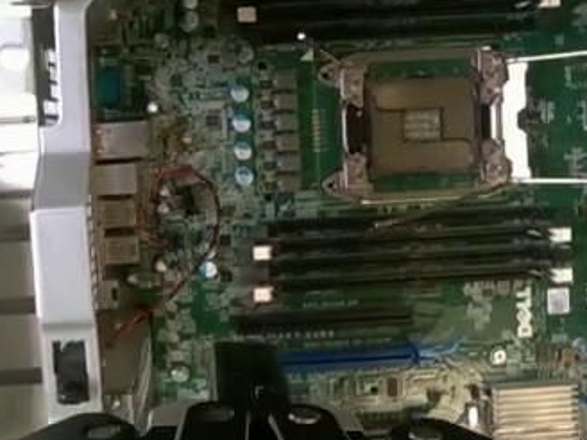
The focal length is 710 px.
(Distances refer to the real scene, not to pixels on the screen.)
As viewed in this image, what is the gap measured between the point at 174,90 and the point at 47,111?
13.9cm

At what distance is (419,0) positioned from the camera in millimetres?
356

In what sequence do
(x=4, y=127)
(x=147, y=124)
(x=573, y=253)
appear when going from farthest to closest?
(x=573, y=253) > (x=4, y=127) > (x=147, y=124)

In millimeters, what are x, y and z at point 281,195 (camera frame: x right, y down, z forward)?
(-7, -12, 358)

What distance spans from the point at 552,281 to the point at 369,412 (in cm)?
11.5

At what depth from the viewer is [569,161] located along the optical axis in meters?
0.377

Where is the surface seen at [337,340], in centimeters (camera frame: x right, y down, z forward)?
(2.1, 6.1, 37.1)

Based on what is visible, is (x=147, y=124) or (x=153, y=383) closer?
(x=147, y=124)

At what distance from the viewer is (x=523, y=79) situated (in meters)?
0.356

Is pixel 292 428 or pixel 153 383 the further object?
pixel 153 383

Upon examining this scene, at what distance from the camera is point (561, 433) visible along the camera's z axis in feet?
1.269

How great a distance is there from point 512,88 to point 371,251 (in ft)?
0.345

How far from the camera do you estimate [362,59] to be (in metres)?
0.355

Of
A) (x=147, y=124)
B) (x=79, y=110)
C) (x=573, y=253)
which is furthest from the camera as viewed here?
(x=573, y=253)

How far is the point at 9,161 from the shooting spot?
357 millimetres

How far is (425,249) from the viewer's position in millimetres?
370

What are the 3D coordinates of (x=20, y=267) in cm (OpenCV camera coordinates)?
(-14.6, 2.6, 36.4)

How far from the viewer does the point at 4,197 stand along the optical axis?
35.8cm

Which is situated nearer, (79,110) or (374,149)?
(79,110)

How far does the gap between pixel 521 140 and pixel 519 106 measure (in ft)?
0.054

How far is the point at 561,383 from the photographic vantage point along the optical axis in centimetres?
38.7

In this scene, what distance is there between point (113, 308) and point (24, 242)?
7.0 centimetres

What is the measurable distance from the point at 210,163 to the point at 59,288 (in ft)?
0.530
